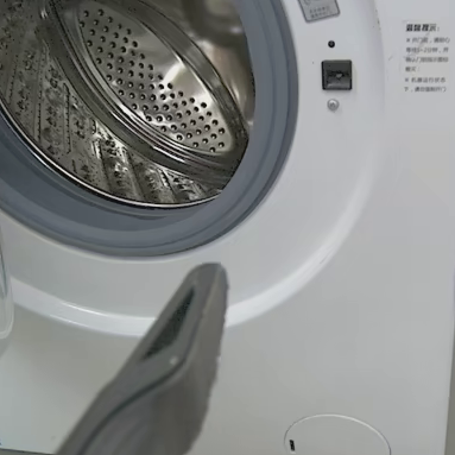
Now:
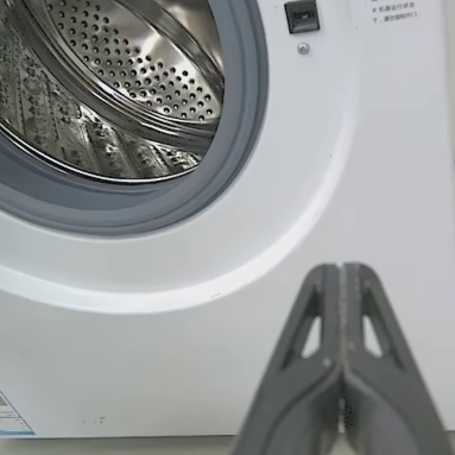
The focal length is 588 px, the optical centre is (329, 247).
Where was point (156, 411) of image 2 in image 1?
hidden
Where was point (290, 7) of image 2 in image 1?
[326, 65]
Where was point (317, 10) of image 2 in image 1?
[352, 71]
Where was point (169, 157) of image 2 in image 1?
[175, 183]
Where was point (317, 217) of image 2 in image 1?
[324, 264]
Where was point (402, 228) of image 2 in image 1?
[403, 287]
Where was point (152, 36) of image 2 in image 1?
[177, 65]
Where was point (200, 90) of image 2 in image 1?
[215, 123]
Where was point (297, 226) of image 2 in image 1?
[301, 271]
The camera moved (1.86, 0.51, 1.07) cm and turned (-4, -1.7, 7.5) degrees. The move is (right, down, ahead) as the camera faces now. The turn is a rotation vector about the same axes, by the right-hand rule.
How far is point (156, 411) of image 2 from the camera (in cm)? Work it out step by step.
Same point in image 1: hidden, so can't triangulate
Depth by eye ~ 67.8 cm
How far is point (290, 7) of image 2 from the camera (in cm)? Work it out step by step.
Same point in image 1: (326, 65)
Lens distortion: small
Corrected for the turn = (326, 65) rotated by (4, 1.7, -7.5) degrees = (317, 20)
Shift in x = 317 - 290 = 27 px
Pixels from centre = 317 - 329 = -12 px
Depth = (focal length * move right - pixels from centre * move ahead) / shift = (588 * 1.86 - (-12) * 1.07) / 27 = (1093.68 - (-12.84)) / 27 = 1106.52 / 27 = 41.0 cm
